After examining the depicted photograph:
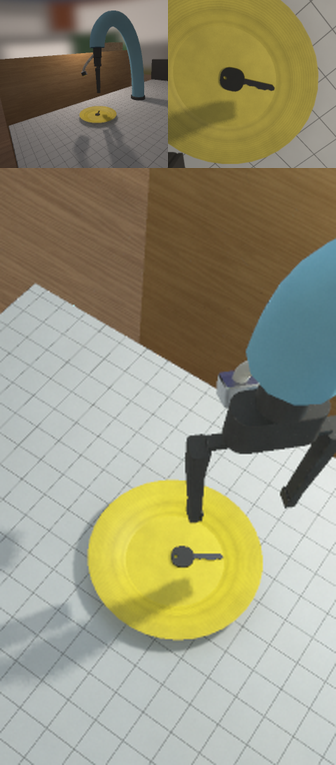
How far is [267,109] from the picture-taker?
0.708 feet

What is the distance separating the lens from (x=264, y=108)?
21.7 centimetres

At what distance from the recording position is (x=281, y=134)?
212 mm

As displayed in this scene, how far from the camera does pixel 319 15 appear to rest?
0.614 feet

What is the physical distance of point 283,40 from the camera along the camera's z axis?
0.614 feet
